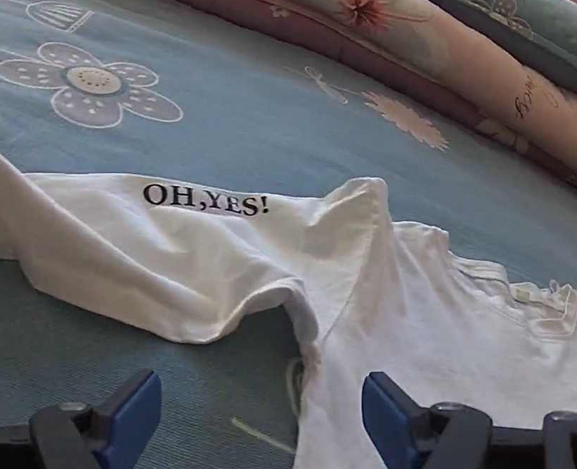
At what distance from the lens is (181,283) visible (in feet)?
0.931

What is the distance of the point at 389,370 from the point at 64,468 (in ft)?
0.821

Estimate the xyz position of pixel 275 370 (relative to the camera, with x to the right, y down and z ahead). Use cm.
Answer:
(-0.6, 6.9, 26.2)

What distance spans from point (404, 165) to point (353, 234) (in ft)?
0.873

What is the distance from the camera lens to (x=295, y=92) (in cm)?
64.0

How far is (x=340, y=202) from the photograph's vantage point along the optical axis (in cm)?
36.9

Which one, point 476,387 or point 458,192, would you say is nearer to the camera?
point 476,387

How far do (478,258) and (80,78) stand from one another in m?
0.413

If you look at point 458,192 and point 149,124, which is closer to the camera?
point 149,124

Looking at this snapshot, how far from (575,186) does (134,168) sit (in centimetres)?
92.9

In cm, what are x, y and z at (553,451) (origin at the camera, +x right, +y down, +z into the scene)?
(4.7, 3.7, 7.9)

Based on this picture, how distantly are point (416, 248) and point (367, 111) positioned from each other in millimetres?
334

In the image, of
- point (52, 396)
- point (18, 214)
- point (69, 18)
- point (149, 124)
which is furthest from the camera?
point (69, 18)

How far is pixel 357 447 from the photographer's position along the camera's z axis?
239 millimetres

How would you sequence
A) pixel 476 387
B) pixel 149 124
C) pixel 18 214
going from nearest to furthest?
pixel 18 214, pixel 476 387, pixel 149 124

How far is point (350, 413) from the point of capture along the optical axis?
25.3 centimetres

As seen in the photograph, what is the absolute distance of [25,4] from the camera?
55.0 centimetres

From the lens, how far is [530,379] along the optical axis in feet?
1.186

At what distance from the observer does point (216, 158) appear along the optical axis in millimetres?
427

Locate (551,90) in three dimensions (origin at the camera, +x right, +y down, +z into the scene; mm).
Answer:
(506, -278, 901)

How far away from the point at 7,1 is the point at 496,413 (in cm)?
66.9

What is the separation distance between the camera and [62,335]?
0.742ft

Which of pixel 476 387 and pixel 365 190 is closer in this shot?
pixel 476 387
